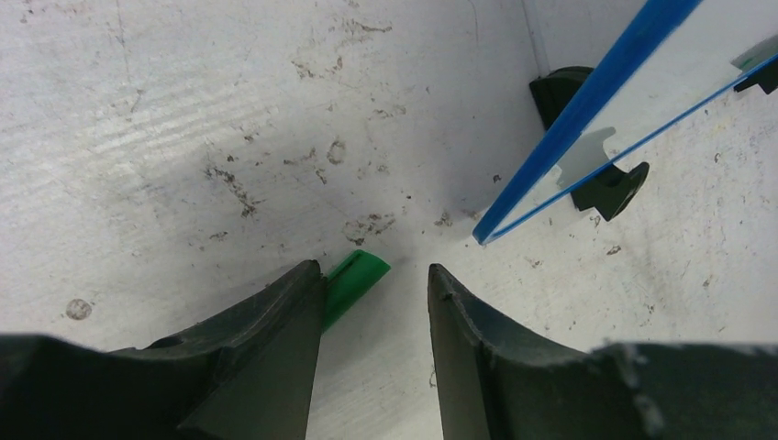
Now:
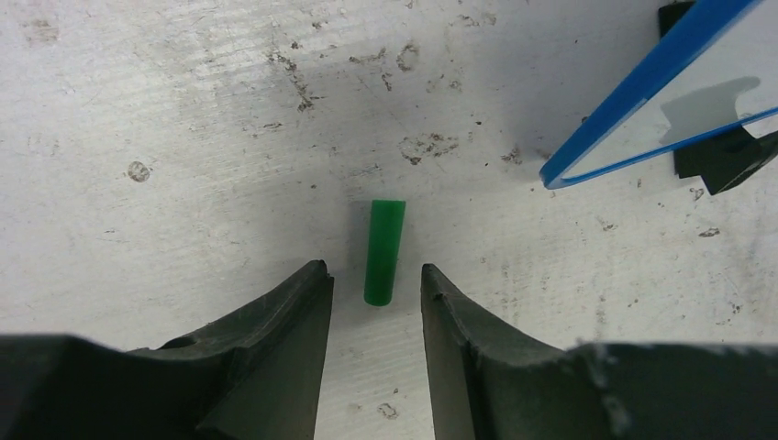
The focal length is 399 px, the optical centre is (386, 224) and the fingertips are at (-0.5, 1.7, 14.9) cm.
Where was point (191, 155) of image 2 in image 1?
[137, 280]
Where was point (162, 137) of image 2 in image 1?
[103, 268]
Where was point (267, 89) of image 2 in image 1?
[208, 202]
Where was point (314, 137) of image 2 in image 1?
[261, 239]
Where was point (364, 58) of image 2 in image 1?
[297, 159]
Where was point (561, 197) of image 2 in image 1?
[492, 247]
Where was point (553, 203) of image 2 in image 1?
[487, 254]
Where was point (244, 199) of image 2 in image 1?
[198, 312]
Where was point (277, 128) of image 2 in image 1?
[223, 237]
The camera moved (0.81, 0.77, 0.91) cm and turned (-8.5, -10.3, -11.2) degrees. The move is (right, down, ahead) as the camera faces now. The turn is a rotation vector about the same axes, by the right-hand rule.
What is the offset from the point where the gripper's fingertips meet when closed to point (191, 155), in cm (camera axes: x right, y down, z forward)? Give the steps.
In image 1: (137, 280)
Lens distortion: small
Corrected for the turn = (137, 280) rotated by (8.5, 10.3, 11.2) degrees = (227, 180)
Disparity in x = 227 - 191 = 36 px
Pixels from centre = 227 - 386 = -159 px
Depth = (focal length * move right - pixels from centre * move ahead) / disparity = (399 * 0.81 - (-159) * 0.91) / 36 = (323.19 - (-144.69)) / 36 = 467.88 / 36 = 13.0 cm
Right of the camera = (x - centre x) * depth / focal length = (191 - 386) * 13.0 / 399 = -6.4 cm
Down from the camera = (y - centre y) * depth / focal length = (155 - 224) * 13.0 / 399 = -2.2 cm
From the fingertips = (right, down, depth) - fingertips = (-6.4, -2.2, 13.0) - (-0.5, 1.7, 14.9) = (-5.9, -3.9, -1.9) cm
If I closed now, would that point be between the fingertips? no
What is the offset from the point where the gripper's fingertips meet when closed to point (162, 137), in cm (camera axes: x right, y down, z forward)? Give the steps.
In image 1: (103, 268)
Lens distortion: small
Corrected for the turn = (103, 268) rotated by (8.5, 10.3, 11.2) degrees = (201, 164)
Disparity in x = 201 - 162 = 39 px
Pixels from centre = 201 - 386 = -185 px
Depth = (focal length * move right - pixels from centre * move ahead) / disparity = (399 * 0.81 - (-185) * 0.91) / 39 = (323.19 - (-168.35)) / 39 = 491.54 / 39 = 12.6 cm
Right of the camera = (x - centre x) * depth / focal length = (162 - 386) * 12.6 / 399 = -7.1 cm
Down from the camera = (y - centre y) * depth / focal length = (137 - 224) * 12.6 / 399 = -2.7 cm
From the fingertips = (right, down, depth) - fingertips = (-7.1, -2.7, 12.6) - (-0.5, 1.7, 14.9) = (-6.6, -4.4, -2.3) cm
If I closed now, would that point be between the fingertips? no
